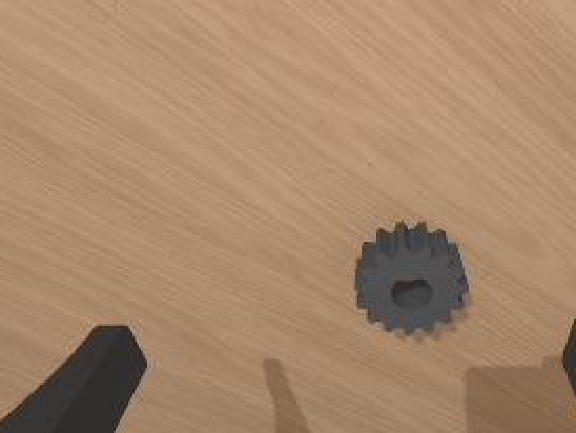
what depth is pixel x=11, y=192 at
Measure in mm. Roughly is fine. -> 178
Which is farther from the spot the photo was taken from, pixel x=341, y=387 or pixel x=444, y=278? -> pixel x=341, y=387
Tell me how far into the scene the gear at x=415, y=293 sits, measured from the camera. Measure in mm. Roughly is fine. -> 157
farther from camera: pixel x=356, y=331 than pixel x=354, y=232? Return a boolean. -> true
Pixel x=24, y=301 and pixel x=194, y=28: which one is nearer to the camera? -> pixel x=194, y=28
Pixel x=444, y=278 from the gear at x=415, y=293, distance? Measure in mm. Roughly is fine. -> 19
